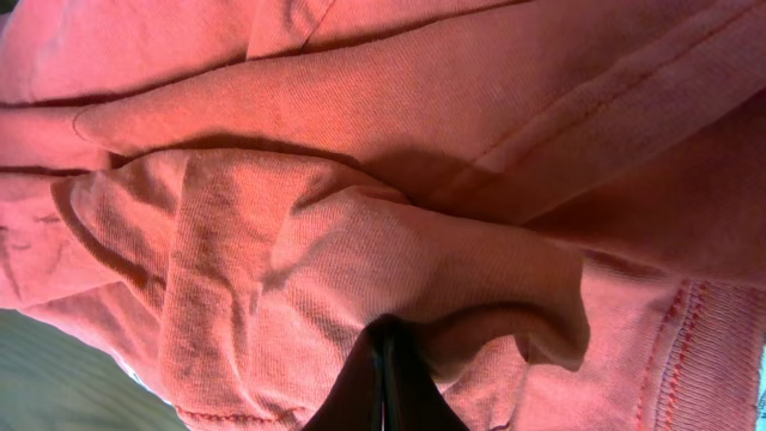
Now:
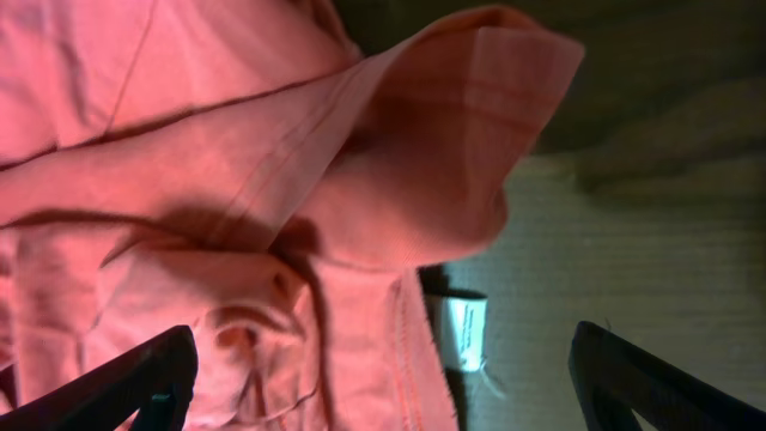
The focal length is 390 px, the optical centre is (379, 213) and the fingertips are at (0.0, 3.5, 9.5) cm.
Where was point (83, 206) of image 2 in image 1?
[266, 132]
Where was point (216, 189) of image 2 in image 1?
[470, 126]
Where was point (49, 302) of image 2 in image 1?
[212, 244]
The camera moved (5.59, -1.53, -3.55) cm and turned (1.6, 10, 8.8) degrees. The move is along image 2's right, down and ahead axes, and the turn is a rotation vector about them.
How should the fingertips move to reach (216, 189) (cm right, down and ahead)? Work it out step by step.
In image 1: (470, 126)
Lens distortion: small
Corrected for the turn = (470, 126) rotated by (-1.6, -10, -8.8) degrees = (387, 132)
Disparity in x = 387 - 216 = 171 px
Pixels from centre = 387 - 379 = 8 px
Depth = (focal length * move right - pixels from centre * move ahead) / disparity = (390 * 5.59 - 8 * (-3.55)) / 171 = (2180.1 - (-28.4)) / 171 = 2208.5 / 171 = 12.9 cm
Right of the camera = (x - centre x) * depth / focal length = (216 - 379) * 12.9 / 390 = -5.4 cm
Down from the camera = (y - centre y) * depth / focal length = (189 - 213) * 12.9 / 390 = -0.8 cm
From the fingertips = (right, down, depth) - fingertips = (-5.4, -0.8, 12.9) - (0.0, 3.5, 9.5) = (-5.4, -4.3, 3.4) cm
Between the fingers? no
